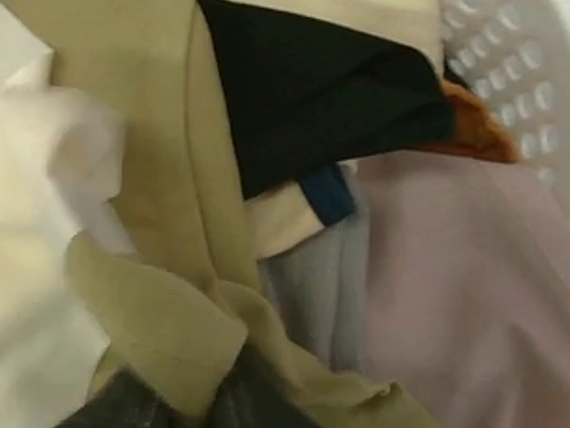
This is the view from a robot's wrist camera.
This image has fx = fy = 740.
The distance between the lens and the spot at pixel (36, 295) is 0.14 m.
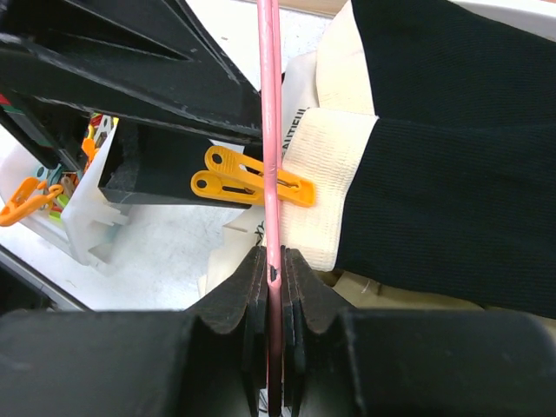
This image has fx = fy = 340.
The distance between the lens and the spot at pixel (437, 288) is 0.15 m.
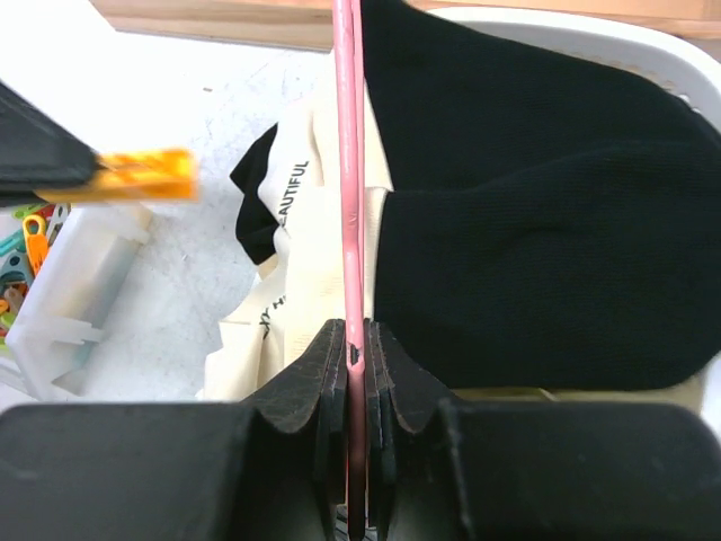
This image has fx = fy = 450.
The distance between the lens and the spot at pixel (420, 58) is 0.24 m.
